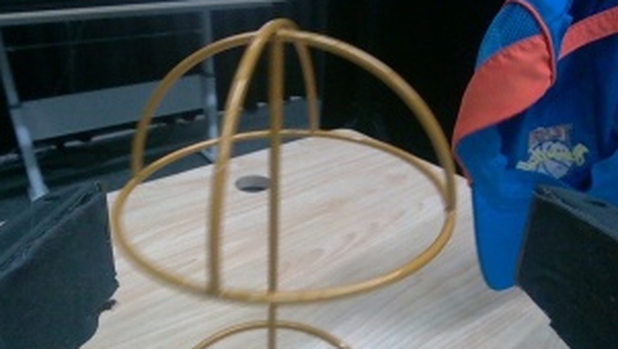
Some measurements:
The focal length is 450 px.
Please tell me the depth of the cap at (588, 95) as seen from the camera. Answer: The range from the camera to the cap at (588, 95) is 12.2 in.
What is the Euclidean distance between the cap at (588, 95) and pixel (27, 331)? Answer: From the cap at (588, 95) to pixel (27, 331) it is 13.5 in.
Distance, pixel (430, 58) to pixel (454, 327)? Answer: Pixel (430, 58) and pixel (454, 327) sit about 53.1 in from each other.
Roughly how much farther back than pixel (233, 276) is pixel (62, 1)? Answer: Subtracting the depth of pixel (233, 276) from that of pixel (62, 1) gives 22.0 in.
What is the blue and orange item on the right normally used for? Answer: Wearing on the head
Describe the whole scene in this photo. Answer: A gold-coloured wire stand with a domed top stands in front of a light wooden table, with a blue and orange cap off to the right. Two dark gripper fingers come in from the left and right edges. The background is dark, with a grey metal-framed table or rack at the upper left.
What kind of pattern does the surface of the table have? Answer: It has a light wood-grain pattern.
